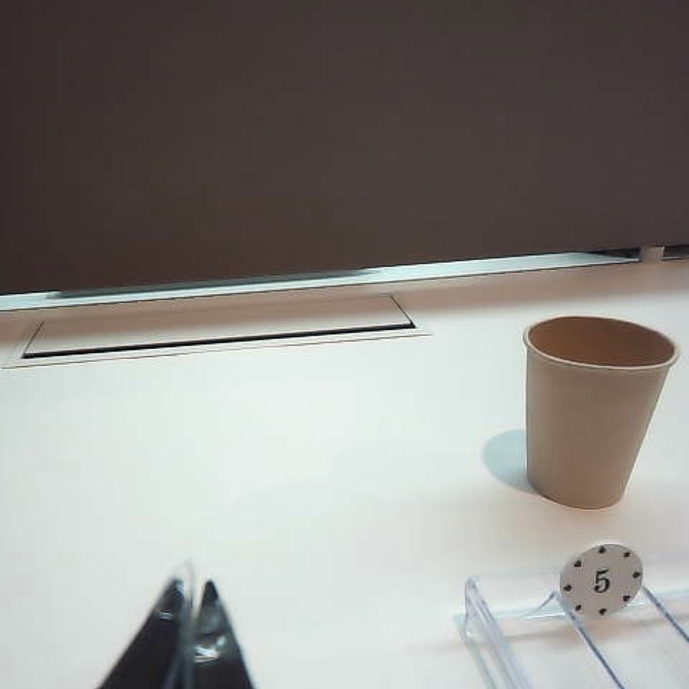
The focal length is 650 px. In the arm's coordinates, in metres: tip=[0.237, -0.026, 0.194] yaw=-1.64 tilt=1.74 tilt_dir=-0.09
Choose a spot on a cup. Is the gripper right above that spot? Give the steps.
Cup: at (596, 369)
Going straight down, the gripper lands: below the picture
Error right in the picture ≈ 0.169 m
Error up in the picture ≈ 0.223 m
Picture right, in the arm's axes = (cos(yaw), sin(yaw)) = (cos(-1.64), sin(-1.64)) = (-0.069, -0.998)
Picture up, in the arm's axes = (-sin(yaw), cos(yaw)) = (0.998, -0.069)
Move = error right × picture right + error up × picture up = 0.169 × (-0.069, -0.998) + 0.223 × (0.998, -0.069) = (0.211, -0.184) m
New position = tip + move = (0.237, -0.026) + (0.211, -0.184) = (0.448, -0.210) m
Length of the move = √(0.211² + (-0.184)²) = 0.280 m
Lined up (within 0.02 m)? 0.280 ≥ 0.02, so no
